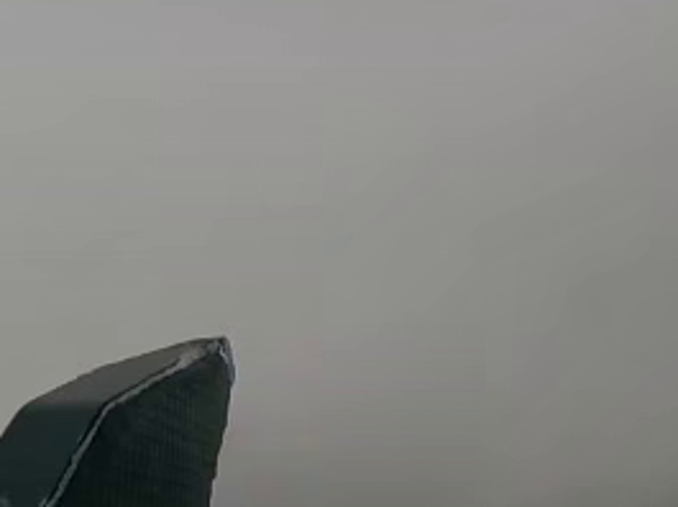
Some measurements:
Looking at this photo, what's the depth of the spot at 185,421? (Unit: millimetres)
Around 92 millimetres.

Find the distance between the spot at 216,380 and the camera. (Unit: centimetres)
It's roughly 10.0 centimetres from the lens.

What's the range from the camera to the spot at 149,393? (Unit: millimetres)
85 millimetres.

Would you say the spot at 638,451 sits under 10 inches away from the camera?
yes

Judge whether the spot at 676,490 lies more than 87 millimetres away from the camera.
yes

